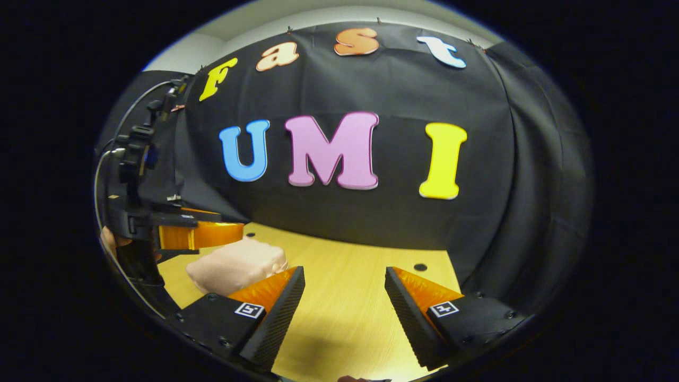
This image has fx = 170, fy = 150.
Between the spot at (393, 245) and the spot at (334, 97), the one closer to the camera is the spot at (334, 97).
The estimated depth of the spot at (372, 114) from the camera is 20.6 inches.
Measured in 3D, the distance from the spot at (441, 219) to the spot at (334, 97) is 26.5 inches.
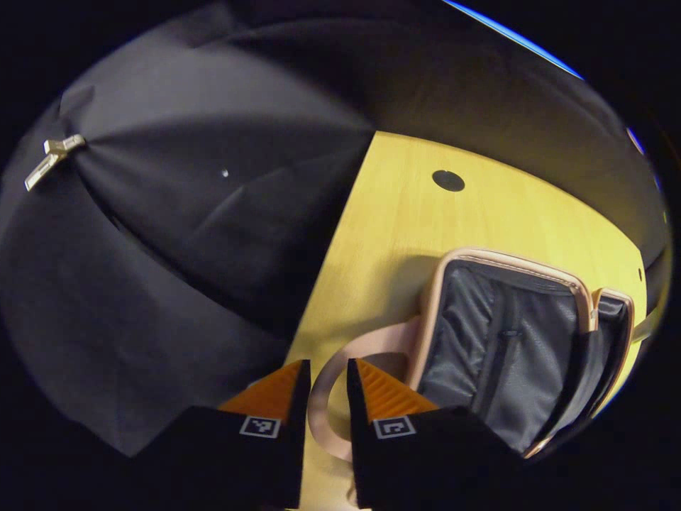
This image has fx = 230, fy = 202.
Between the spot at (330, 107) and the spot at (513, 296), the one closer to the camera is the spot at (513, 296).
The estimated depth of the spot at (222, 216) from the camera is 13.2 inches.
Measured in 3D, the distance from the spot at (222, 216) to the spot at (313, 121) is 9.4 inches.
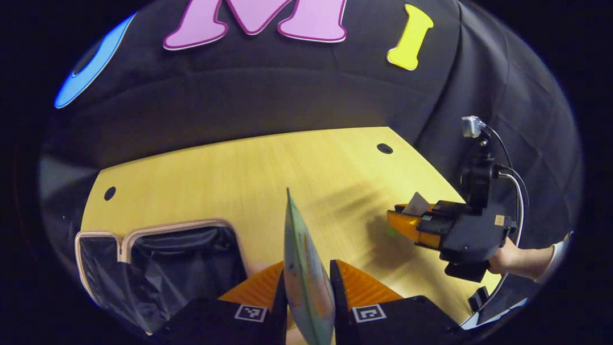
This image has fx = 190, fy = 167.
Between the spot at (437, 206) and the spot at (424, 146), the one closer to the camera is the spot at (437, 206).
The estimated depth of the spot at (385, 183) from the camera is 16.6 inches.
Measured in 3D, the distance from the spot at (385, 183) to the spot at (344, 239) is 8.1 inches.
